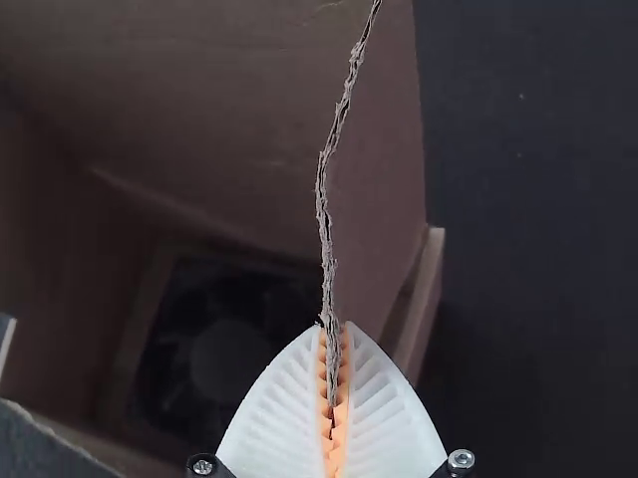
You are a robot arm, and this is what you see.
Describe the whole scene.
A gripper with white, ribbed fingers and orange inner pads is clamped on a ragged cardboard edge. Behind it is an open brown cardboard box with a dark, round-centred object that looks like a fan inside. The surface to the right is dark and mostly bare.
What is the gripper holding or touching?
It is pinching the torn edge of a piece of cardboard.
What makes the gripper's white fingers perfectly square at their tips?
They aren't square; they taper to a point.
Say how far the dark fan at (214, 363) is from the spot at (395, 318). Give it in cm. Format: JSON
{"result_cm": 10.9}
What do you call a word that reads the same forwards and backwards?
A palindrome
